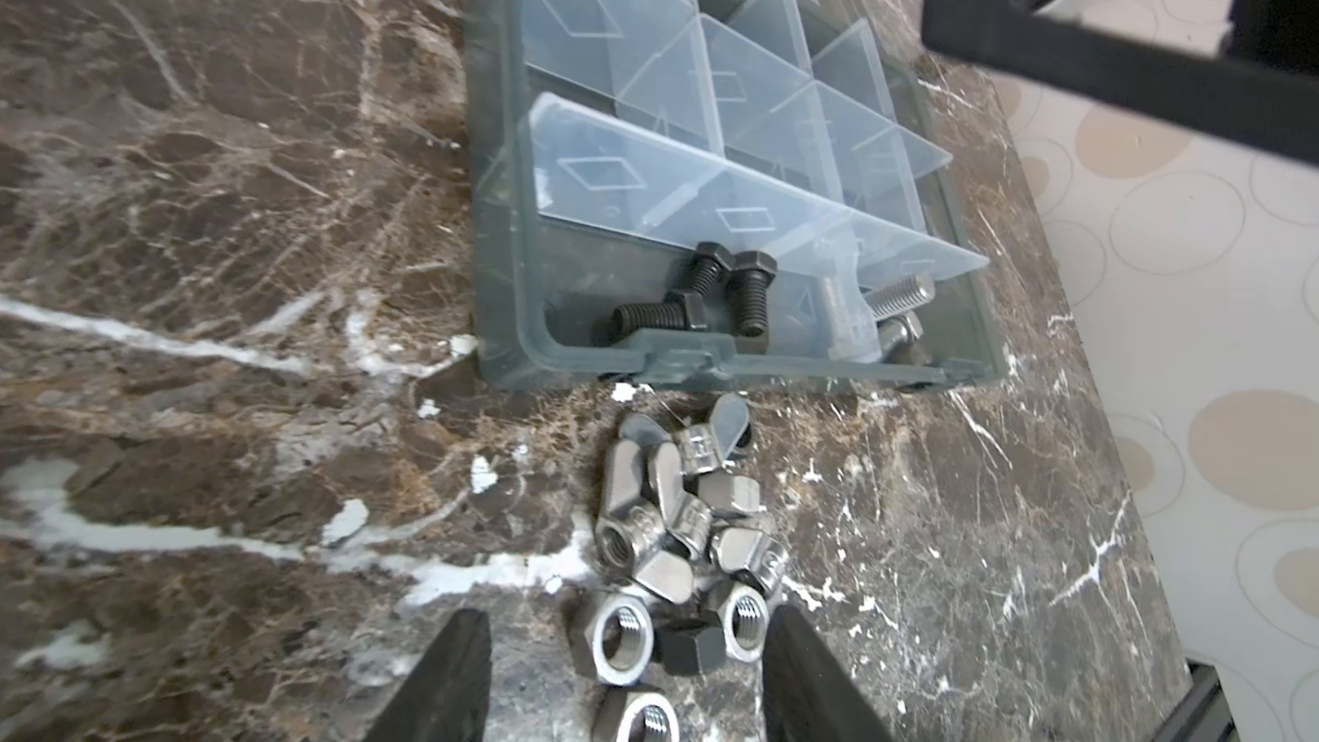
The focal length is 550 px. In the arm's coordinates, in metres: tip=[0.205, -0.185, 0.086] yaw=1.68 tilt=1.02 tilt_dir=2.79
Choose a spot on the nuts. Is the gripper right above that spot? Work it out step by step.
Nuts: pixel (688, 522)
Where the gripper would land: (448, 622)
Error right in the image ≈ 0.076 m
Error up in the image ≈ 0.028 m
Image right, in the arm's axes = (cos(yaw), sin(yaw)) = (cos(1.68), sin(1.68)) = (-0.109, 0.994)
Image up, in the arm's axes = (-sin(yaw), cos(yaw)) = (-0.994, -0.109)
Move = error right * image right + error up * image up = 0.076 * (-0.109, 0.994) + 0.028 * (-0.994, -0.109) = (-0.036, 0.072) m
Target = tip + move = (0.205, -0.185) + (-0.036, 0.072) = (0.169, -0.113) m
Distance to move = sqrt((-0.036)^2 + 0.072^2) = 0.080 m
Lined up (within 0.02 m)? 0.080 >= 0.02, so no
